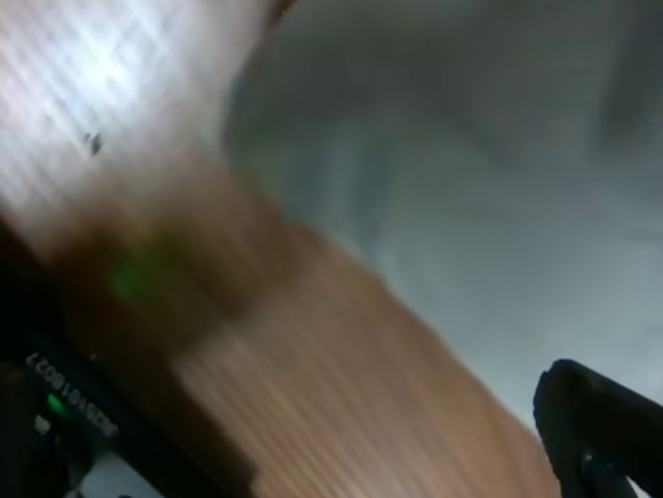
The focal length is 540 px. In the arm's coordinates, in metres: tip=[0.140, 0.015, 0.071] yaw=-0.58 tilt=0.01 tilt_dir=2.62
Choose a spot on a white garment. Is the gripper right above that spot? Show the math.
White garment: at (521, 108)
Going straight down, the gripper lands at: (287, 190)
Offset right in the image ≈ 0.069 m
Offset up in the image ≈ 0.028 m
Image right, in the arm's axes = (cos(yaw), sin(yaw)) = (cos(-0.58), sin(-0.58)) = (0.836, -0.548)
Image up, in the arm's axes = (-sin(yaw), cos(yaw)) = (0.548, 0.836)
Move = offset right · image right + offset up · image up = 0.069 · (0.836, -0.548) + 0.028 · (0.548, 0.836) = (0.073, -0.014) m
Goal = tip + move = (0.140, 0.015) + (0.073, -0.014) = (0.213, 0.001) m
Distance to move = √(0.073² + (-0.014)²) = 0.074 m
Lined up (within 0.02 m)? 0.074 ≥ 0.02, so no
